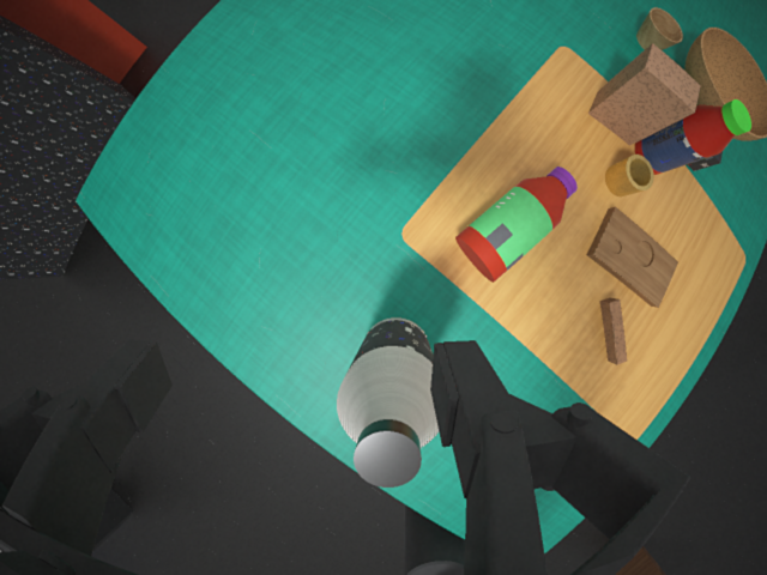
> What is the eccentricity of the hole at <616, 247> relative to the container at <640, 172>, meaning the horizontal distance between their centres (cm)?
7.7
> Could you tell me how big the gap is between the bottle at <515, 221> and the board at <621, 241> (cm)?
5.4
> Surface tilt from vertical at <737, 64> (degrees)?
15
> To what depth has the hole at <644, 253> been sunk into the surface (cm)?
0.4
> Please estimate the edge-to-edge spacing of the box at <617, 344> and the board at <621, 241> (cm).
2.2
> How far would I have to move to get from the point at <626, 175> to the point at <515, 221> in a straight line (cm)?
13.9
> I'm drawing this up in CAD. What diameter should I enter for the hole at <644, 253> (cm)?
2.8
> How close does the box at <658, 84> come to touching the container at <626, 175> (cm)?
3.1
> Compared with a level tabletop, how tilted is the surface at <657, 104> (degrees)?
90
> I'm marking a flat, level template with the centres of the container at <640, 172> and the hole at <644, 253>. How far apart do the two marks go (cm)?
8.4
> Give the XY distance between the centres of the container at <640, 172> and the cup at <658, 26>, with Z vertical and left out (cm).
23.1
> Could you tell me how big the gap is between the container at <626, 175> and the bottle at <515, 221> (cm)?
5.8
